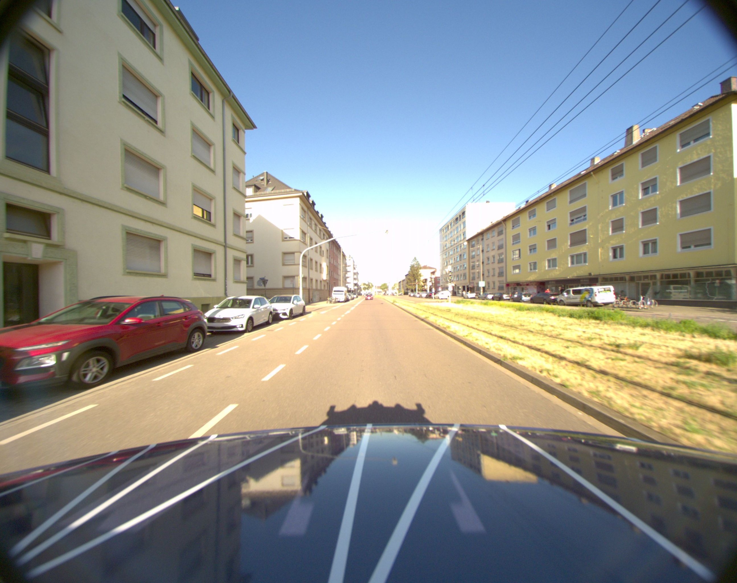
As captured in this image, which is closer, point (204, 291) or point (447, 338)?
point (447, 338)

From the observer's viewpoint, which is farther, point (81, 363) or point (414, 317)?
point (414, 317)

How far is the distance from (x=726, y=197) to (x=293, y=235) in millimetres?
38648

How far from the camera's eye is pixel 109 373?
4.86 metres

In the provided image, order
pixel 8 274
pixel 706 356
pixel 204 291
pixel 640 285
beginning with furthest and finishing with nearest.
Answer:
pixel 640 285, pixel 204 291, pixel 8 274, pixel 706 356

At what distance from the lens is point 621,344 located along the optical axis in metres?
7.08

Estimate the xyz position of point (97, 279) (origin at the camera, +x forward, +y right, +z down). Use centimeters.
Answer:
(854, -900, -48)

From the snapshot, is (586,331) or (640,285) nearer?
(586,331)

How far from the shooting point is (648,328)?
27.5 feet

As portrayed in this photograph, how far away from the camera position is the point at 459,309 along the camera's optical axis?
2083cm

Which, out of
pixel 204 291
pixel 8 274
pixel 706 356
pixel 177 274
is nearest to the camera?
pixel 706 356

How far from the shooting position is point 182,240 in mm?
12355

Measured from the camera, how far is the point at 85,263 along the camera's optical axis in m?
8.20

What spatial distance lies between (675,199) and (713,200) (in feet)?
8.55

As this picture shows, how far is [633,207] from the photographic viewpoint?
1006 inches

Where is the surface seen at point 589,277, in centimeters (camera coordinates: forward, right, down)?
(2909, 2468, -190)

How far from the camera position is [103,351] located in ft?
15.4

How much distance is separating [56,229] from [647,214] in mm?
39438

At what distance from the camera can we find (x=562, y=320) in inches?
468

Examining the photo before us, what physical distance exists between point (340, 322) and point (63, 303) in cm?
1018

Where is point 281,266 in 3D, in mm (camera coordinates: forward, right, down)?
(33429, -11392, -3657)

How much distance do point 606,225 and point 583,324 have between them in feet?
86.3

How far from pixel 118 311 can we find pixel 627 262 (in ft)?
124
